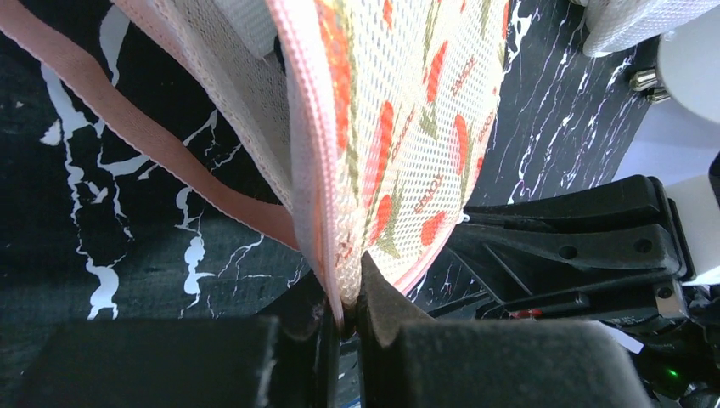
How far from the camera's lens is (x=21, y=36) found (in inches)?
3.65

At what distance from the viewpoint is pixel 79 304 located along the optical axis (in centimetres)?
13.2

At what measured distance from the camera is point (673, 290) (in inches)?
6.92

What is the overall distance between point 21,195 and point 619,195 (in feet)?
0.853

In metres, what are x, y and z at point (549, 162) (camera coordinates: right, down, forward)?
(0.208, -0.047, 0.387)

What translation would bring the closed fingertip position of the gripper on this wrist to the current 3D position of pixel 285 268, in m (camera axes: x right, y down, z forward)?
(-0.034, 0.013, 0.044)

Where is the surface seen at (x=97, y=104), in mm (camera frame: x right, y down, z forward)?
(-76, -31, 108)

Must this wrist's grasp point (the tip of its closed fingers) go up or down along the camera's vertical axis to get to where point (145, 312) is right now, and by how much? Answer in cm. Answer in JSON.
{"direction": "down", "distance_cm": 2.4}

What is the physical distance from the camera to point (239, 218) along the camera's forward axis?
0.157 m

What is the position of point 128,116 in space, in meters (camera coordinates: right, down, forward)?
(-0.071, -0.029, 0.116)

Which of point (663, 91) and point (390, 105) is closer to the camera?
point (390, 105)

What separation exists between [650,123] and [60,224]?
792 millimetres

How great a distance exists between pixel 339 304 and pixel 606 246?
163mm

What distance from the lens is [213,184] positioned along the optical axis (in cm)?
14.5

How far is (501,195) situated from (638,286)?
6.05 inches

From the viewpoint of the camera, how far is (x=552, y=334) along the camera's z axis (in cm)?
3.2

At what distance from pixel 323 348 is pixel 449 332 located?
0.050 m

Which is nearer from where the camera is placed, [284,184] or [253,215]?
[284,184]

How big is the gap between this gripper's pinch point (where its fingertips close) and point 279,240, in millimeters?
42

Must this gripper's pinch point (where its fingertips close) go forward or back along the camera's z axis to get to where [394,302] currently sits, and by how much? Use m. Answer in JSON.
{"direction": "back", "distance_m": 0.062}

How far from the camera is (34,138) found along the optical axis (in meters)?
0.104

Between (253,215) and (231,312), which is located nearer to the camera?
(253,215)

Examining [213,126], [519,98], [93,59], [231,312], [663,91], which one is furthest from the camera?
[663,91]

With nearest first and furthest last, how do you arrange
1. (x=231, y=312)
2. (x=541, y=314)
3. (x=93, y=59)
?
(x=93, y=59)
(x=231, y=312)
(x=541, y=314)

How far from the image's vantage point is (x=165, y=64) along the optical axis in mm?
118

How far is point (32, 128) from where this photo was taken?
103 millimetres

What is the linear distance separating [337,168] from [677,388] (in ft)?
1.032
